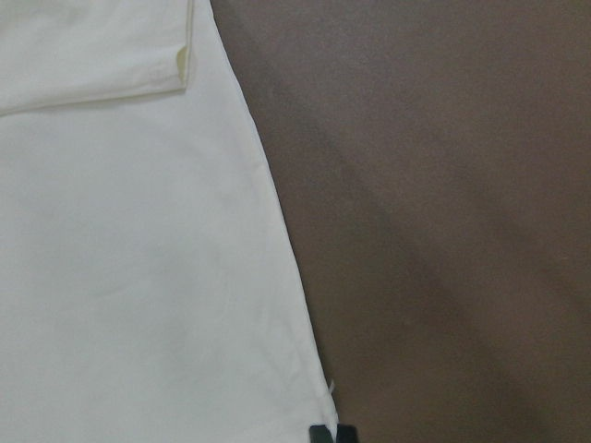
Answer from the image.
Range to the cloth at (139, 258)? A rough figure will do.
About 237 millimetres
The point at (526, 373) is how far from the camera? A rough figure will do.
About 183 millimetres
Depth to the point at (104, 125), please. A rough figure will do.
About 262 millimetres
